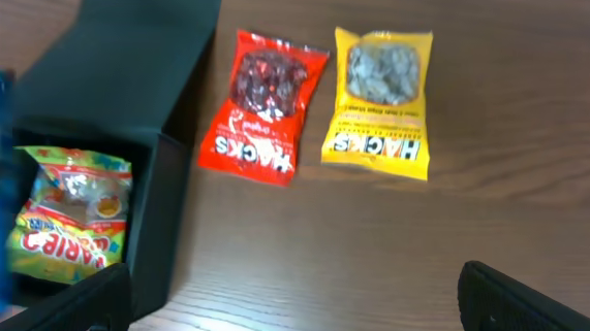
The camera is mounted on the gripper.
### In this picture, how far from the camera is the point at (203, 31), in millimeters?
419 millimeters

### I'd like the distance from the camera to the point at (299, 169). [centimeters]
38.5 centimeters

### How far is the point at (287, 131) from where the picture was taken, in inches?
14.5 inches

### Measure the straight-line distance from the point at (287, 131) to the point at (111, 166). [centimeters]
20.0 centimeters

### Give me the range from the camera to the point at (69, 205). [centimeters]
37.7 centimeters

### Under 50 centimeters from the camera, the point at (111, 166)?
yes

